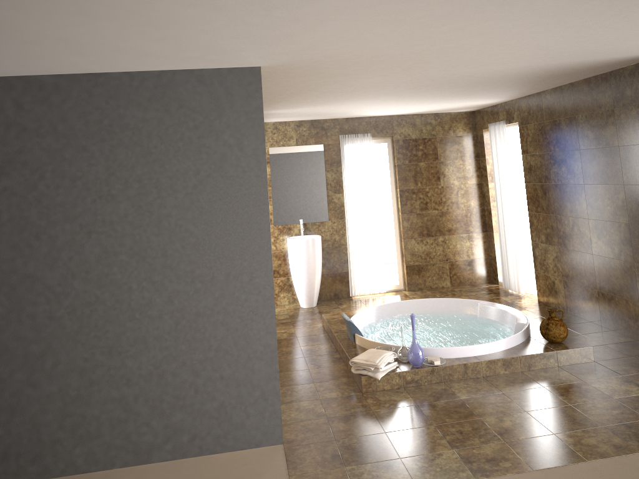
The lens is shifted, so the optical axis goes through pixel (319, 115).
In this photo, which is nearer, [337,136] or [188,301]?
[188,301]

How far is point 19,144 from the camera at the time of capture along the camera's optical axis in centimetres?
348

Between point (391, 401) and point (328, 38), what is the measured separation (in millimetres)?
2769

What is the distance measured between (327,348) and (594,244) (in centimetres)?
289

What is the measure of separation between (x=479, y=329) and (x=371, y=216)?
248 centimetres

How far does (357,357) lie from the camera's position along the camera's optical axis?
4404 mm

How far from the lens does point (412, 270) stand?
7623 mm

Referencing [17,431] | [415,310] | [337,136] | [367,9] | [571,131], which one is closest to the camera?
[367,9]

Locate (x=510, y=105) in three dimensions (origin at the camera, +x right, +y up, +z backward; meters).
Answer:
(2.48, 0.14, -6.99)

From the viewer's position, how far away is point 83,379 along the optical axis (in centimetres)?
337

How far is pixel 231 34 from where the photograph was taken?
2.90 meters

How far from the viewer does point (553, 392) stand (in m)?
3.98

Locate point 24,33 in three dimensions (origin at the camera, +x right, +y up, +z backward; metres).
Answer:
(-1.43, 0.40, -2.61)

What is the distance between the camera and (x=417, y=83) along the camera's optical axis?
5064 mm

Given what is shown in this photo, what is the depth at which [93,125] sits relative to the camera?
3560mm

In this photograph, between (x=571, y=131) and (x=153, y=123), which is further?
(x=571, y=131)

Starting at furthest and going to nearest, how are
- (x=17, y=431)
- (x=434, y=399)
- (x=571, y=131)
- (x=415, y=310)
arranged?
(x=415, y=310)
(x=571, y=131)
(x=434, y=399)
(x=17, y=431)

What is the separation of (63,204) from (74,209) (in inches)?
3.1

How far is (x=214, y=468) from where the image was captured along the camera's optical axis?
327 centimetres

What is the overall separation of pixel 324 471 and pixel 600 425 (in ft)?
5.90

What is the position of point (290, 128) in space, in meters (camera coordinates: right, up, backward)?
(-0.41, -0.18, -7.60)

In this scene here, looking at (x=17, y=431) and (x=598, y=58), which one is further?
(x=598, y=58)

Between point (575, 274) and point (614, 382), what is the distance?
185 centimetres
